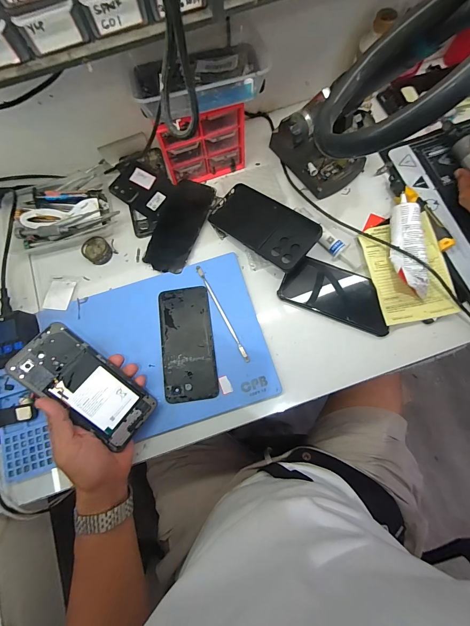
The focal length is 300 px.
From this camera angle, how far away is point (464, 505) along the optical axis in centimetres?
102.1

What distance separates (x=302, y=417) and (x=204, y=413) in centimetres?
74.5

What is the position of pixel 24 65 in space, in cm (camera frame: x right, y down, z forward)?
(-18.7, -22.1, 26.9)

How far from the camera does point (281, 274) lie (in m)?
0.46

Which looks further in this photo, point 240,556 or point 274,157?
point 274,157

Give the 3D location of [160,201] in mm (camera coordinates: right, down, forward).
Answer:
(-120, -180, 485)

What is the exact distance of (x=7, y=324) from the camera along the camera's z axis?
41.4cm

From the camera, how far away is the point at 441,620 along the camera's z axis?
0.731 feet

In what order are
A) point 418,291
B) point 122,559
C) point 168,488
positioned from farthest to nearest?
1. point 168,488
2. point 418,291
3. point 122,559

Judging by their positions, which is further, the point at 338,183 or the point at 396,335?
the point at 338,183

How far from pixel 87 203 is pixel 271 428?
92.5cm

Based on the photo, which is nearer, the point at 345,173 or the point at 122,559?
the point at 122,559

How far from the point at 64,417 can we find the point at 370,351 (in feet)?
1.29

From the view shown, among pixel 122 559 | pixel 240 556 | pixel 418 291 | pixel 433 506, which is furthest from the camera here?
pixel 433 506

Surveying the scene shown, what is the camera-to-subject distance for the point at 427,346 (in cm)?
42.6

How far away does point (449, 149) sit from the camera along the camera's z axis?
489 mm

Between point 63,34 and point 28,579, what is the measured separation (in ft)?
2.13

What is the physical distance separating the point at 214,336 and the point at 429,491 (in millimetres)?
1150

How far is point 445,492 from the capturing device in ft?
3.46

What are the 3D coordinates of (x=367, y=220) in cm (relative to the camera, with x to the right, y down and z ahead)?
(21.0, -14.6, 47.7)

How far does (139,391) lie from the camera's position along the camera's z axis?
388 millimetres

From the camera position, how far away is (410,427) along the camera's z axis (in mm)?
1151

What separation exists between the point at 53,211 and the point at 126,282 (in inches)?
6.47
